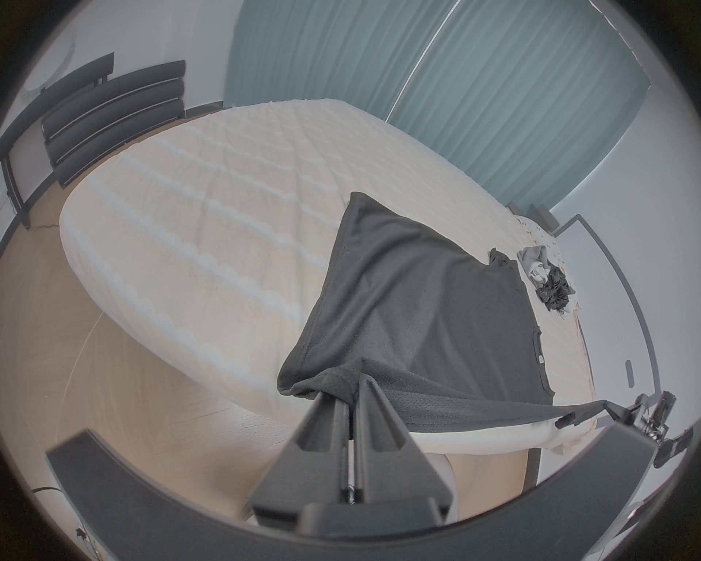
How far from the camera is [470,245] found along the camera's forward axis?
445 millimetres

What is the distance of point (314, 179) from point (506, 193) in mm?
1914

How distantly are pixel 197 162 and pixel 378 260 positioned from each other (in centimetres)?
35.0

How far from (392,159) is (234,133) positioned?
0.475 metres

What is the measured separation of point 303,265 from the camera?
0.223 metres

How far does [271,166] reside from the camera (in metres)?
0.301

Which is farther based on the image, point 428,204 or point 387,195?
point 428,204

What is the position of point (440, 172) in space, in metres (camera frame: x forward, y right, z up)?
(0.748, 0.418, 0.499)

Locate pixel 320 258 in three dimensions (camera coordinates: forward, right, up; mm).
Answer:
(239, -36, 28)

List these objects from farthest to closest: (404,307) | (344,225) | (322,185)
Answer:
(322,185) > (344,225) > (404,307)

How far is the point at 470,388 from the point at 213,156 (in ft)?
1.854

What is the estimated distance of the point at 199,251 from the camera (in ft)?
0.577

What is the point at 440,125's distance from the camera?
111.7 cm

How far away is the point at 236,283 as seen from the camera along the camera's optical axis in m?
0.179

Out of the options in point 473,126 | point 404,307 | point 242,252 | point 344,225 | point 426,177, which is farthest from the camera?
point 473,126

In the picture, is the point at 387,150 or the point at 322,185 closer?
the point at 322,185

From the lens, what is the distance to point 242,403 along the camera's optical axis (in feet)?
0.503

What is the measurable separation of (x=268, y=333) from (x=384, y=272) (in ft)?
0.538

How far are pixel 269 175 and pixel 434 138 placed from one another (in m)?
1.561

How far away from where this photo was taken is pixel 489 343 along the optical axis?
27.7cm

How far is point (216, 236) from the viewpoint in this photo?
0.634 ft

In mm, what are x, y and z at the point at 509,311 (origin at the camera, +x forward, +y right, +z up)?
(359, 372, -72)

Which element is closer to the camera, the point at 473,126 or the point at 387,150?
the point at 387,150
